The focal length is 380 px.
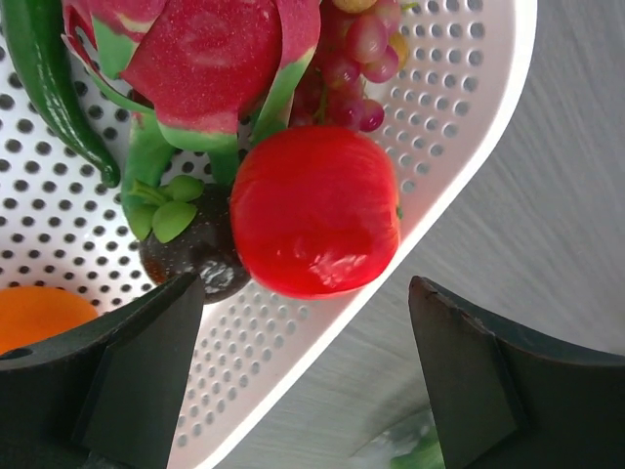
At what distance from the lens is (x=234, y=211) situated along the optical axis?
16.1 centimetres

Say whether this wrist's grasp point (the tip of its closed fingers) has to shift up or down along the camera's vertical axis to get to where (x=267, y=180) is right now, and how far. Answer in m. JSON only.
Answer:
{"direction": "up", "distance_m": 0.040}

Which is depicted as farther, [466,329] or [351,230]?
[351,230]

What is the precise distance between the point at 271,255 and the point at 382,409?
35.5cm

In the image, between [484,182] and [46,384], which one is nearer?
[46,384]

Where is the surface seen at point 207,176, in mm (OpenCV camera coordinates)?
(-63, -36, 227)

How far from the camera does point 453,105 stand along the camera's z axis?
0.192 meters

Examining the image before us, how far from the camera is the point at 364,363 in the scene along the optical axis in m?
0.381

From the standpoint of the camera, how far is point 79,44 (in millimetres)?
133

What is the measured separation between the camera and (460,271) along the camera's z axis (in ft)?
1.193

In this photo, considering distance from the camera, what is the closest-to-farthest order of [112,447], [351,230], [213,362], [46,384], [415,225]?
[46,384] < [112,447] < [351,230] < [415,225] < [213,362]

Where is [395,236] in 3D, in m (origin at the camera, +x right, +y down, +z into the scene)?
(0.035, 0.000, 0.164)

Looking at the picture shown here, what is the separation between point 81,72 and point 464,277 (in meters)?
0.340

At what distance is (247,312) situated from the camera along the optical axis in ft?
0.829

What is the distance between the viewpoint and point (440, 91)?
0.648ft

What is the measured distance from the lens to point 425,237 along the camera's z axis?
32.5 cm

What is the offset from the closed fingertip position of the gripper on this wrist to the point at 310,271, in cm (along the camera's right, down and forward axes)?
(0.2, -0.5, 0.3)

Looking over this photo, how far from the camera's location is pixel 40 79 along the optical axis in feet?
0.528

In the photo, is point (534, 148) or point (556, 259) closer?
point (534, 148)

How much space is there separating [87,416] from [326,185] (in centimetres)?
10.4

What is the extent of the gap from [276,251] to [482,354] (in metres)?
0.086

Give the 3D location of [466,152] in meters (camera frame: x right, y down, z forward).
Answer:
(0.074, -0.041, 0.185)

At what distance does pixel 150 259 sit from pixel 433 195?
0.467ft

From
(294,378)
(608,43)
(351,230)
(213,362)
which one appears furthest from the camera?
(608,43)

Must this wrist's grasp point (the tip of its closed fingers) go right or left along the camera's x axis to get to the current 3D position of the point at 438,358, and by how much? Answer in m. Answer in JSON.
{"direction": "right", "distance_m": 0.041}

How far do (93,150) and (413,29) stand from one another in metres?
0.175

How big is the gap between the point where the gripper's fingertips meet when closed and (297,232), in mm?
20
